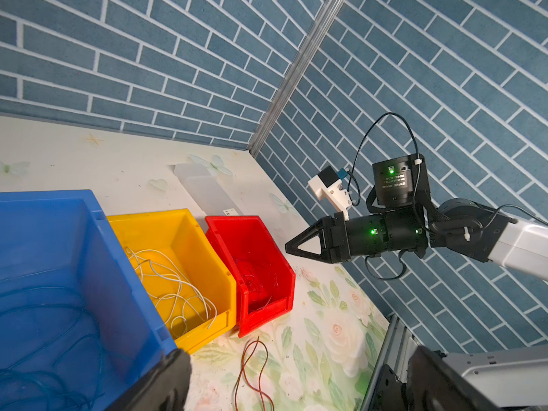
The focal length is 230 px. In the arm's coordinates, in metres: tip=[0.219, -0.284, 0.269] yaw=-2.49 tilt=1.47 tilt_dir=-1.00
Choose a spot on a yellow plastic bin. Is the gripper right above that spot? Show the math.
Yellow plastic bin: at (168, 232)
Spot straight below the gripper: below the image
Error right in the image ≈ -0.093 m
Error up in the image ≈ 0.233 m
Image right, in the arm's axes = (cos(yaw), sin(yaw)) = (cos(-2.49), sin(-2.49)) = (-0.795, -0.606)
Image up, in the arm's axes = (-sin(yaw), cos(yaw)) = (0.606, -0.795)
Move = error right × image right + error up × image up = -0.093 × (-0.795, -0.606) + 0.233 × (0.606, -0.795) = (0.215, -0.129) m
New position = tip + move = (0.219, -0.284) + (0.215, -0.129) = (0.434, -0.413) m
Distance to move = √(0.215² + (-0.129)²) = 0.251 m
Lined up (within 0.02 m)? 0.251 ≥ 0.02, so no
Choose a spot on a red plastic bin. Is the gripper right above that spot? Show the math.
Red plastic bin: at (241, 240)
Spot straight below the gripper: below the image
Error right in the image ≈ 0.022 m
Error up in the image ≈ 0.311 m
Image right, in the arm's axes = (cos(yaw), sin(yaw)) = (cos(-2.49), sin(-2.49)) = (-0.795, -0.606)
Image up, in the arm's axes = (-sin(yaw), cos(yaw)) = (0.606, -0.795)
Move = error right × image right + error up × image up = 0.022 × (-0.795, -0.606) + 0.311 × (0.606, -0.795) = (0.171, -0.261) m
New position = tip + move = (0.219, -0.284) + (0.171, -0.261) = (0.390, -0.545) m
Distance to move = √(0.171² + (-0.261)²) = 0.312 m
Lined up (within 0.02 m)? 0.312 ≥ 0.02, so no
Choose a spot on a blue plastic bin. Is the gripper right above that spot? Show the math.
Blue plastic bin: at (54, 264)
Spot straight below the gripper: below the image
Error right in the image ≈ -0.173 m
Error up in the image ≈ 0.142 m
Image right, in the arm's axes = (cos(yaw), sin(yaw)) = (cos(-2.49), sin(-2.49)) = (-0.795, -0.606)
Image up, in the arm's axes = (-sin(yaw), cos(yaw)) = (0.606, -0.795)
Move = error right × image right + error up × image up = -0.173 × (-0.795, -0.606) + 0.142 × (0.606, -0.795) = (0.224, -0.008) m
New position = tip + move = (0.219, -0.284) + (0.224, -0.008) = (0.443, -0.292) m
Distance to move = √(0.224² + (-0.008)²) = 0.224 m
Lined up (within 0.02 m)? 0.224 ≥ 0.02, so no
